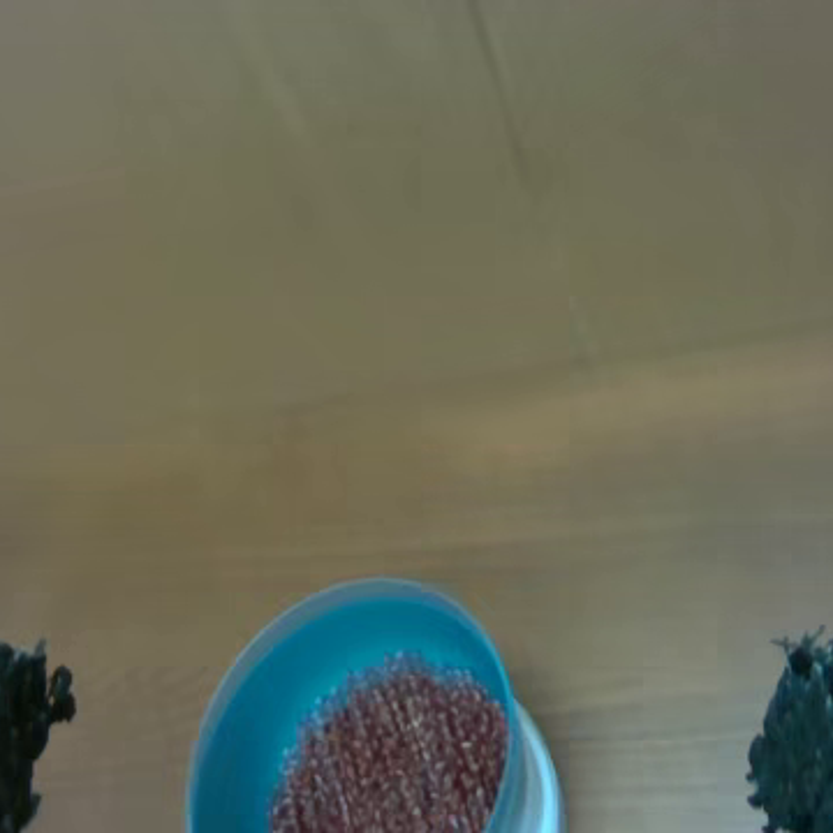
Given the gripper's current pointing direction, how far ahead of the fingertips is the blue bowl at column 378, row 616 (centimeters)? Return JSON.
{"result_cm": 25.1}

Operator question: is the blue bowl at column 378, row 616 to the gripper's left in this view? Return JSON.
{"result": true}

